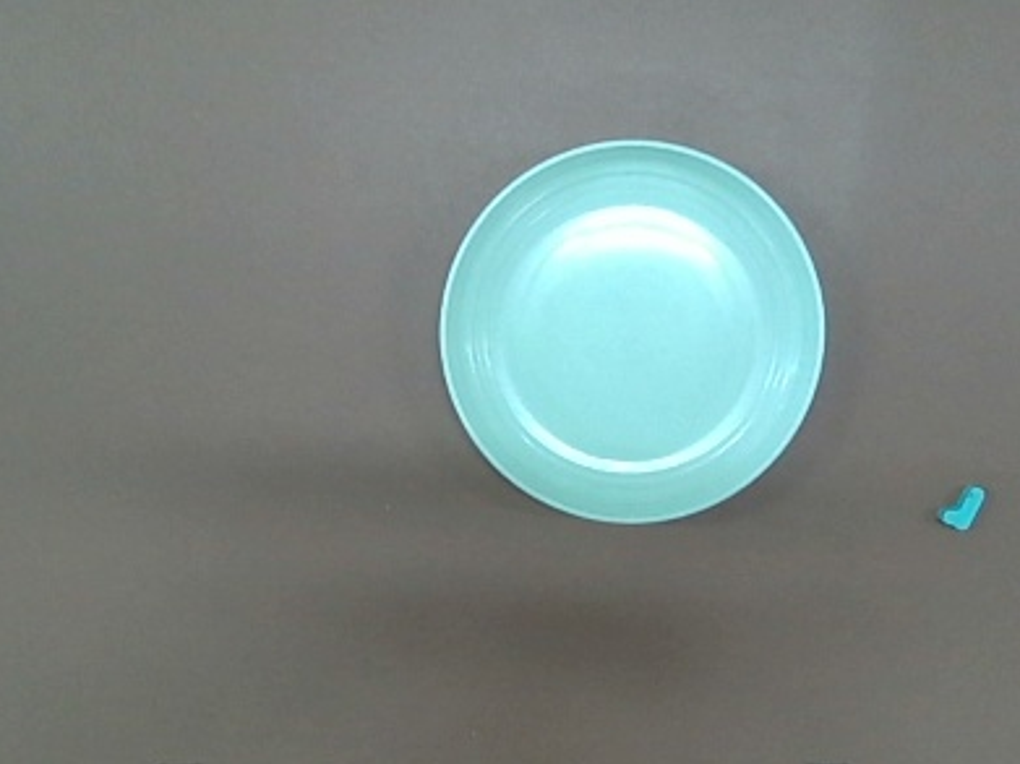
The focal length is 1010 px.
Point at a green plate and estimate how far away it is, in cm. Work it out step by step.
Position in the image: (630, 303)
Endpoints: (442, 332), (823, 332)
Size in pixels = 823 - 442 = 381 px
Physical size ≈ 19.7 cm
Depth = focal length · physical size / size in pixels = 1010 · 19.7 / 381 = 52.2 cm
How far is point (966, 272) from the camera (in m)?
0.540
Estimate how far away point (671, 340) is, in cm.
53.9
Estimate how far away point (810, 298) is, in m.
0.522
